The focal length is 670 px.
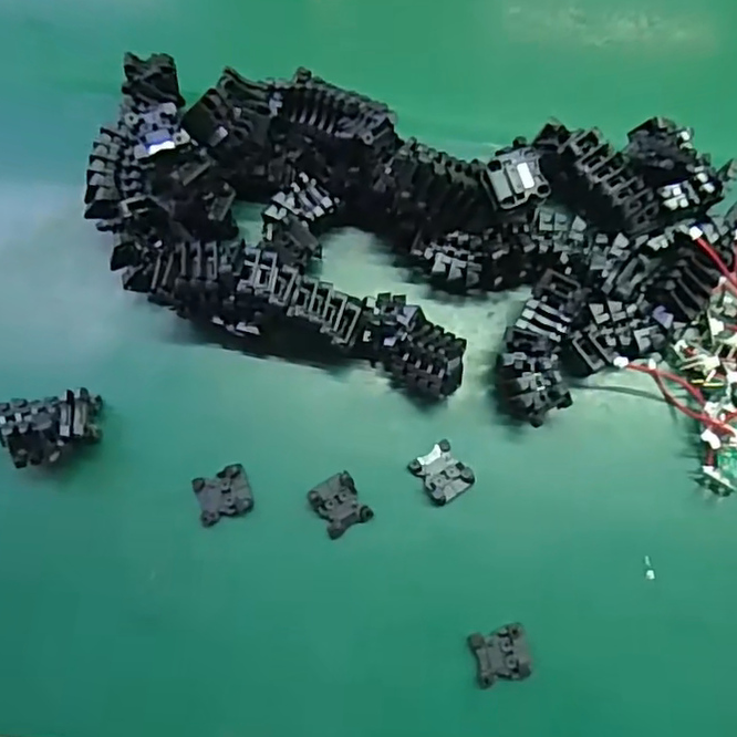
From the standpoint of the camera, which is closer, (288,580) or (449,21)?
(288,580)

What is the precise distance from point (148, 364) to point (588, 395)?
205mm

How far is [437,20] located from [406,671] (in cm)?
103.2

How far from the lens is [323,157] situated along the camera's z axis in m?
0.31

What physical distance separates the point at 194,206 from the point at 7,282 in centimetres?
10.6

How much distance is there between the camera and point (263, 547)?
29.2cm

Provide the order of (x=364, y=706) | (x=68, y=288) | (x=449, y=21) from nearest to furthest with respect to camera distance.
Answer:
1. (x=364, y=706)
2. (x=68, y=288)
3. (x=449, y=21)

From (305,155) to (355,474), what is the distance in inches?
5.80

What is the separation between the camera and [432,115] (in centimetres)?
114.2

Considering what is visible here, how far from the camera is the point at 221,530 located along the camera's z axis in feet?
0.95

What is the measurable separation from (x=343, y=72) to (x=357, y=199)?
883mm

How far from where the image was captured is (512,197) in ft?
0.91

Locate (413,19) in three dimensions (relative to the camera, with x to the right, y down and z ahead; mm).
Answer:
(70, -550, 1058)

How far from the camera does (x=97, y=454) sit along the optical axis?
0.29 meters

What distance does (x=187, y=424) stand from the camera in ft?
0.99

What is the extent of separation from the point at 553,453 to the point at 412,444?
0.07 metres

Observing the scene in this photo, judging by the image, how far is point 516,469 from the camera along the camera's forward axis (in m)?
0.31

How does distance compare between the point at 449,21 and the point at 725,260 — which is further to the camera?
the point at 449,21

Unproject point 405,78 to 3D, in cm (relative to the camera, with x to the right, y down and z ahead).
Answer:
(6.1, -47.9, 110.5)

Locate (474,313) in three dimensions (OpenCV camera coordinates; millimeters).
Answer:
(50, -26, 318)

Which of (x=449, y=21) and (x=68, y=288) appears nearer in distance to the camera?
(x=68, y=288)

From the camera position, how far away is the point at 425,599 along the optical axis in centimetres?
29.1

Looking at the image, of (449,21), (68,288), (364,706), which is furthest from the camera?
(449,21)
